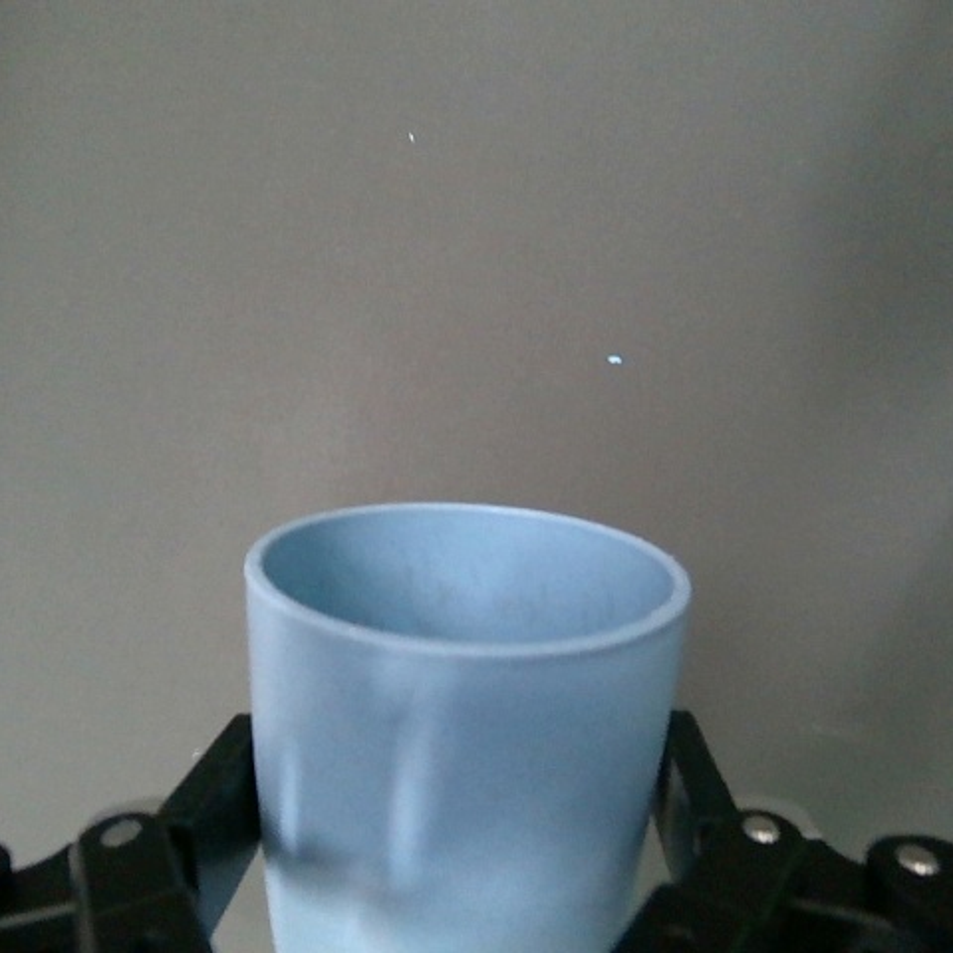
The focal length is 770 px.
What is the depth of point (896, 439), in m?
0.418
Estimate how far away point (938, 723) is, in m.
0.463
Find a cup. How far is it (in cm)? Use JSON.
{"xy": [463, 664], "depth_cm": 9.7}
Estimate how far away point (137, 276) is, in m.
0.456
